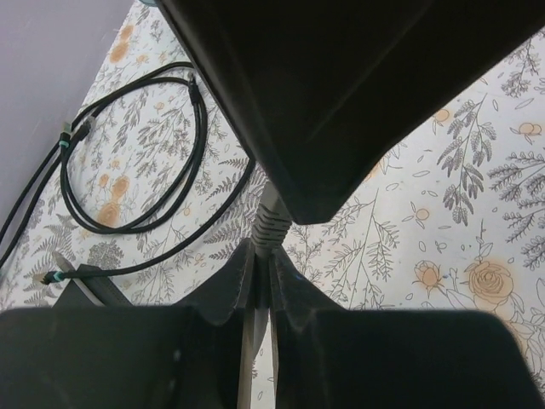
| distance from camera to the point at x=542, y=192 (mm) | 233 |
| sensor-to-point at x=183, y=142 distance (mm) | 406 |
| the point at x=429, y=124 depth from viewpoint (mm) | 283 |
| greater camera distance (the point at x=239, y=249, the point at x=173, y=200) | point at x=173, y=200 |
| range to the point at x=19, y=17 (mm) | 467 |
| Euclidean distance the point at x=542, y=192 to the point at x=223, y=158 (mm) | 282 |
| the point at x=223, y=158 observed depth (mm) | 370 |
